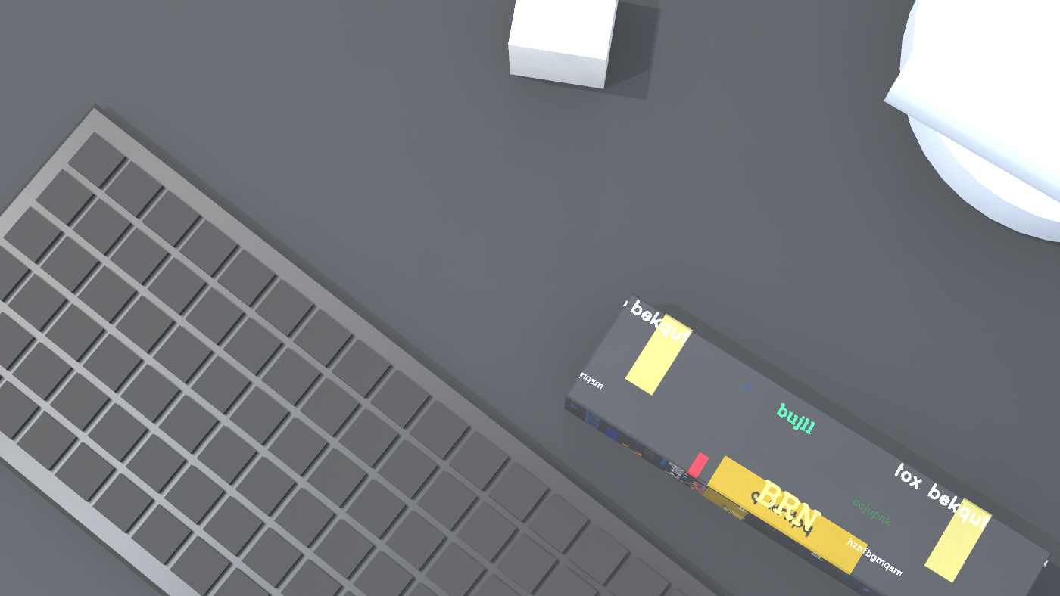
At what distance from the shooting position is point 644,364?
68.8 centimetres

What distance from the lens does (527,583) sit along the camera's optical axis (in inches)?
27.18

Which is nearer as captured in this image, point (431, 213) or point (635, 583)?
point (635, 583)

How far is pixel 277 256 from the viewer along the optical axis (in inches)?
28.30

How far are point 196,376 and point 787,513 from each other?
228mm

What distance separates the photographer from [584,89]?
745 millimetres

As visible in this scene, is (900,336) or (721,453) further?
(900,336)

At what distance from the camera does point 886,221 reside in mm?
734

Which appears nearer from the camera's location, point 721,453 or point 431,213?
point 721,453

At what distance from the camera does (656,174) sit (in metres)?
0.738

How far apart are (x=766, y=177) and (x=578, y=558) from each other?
0.170 m

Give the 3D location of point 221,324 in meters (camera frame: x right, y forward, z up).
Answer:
(-0.118, 0.711, -0.010)

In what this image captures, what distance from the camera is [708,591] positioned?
692mm

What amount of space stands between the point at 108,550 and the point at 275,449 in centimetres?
7.3

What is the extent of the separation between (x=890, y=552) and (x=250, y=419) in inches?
9.54

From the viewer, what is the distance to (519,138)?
742 mm

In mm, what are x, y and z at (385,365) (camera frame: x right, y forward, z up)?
(-55, 707, -26)
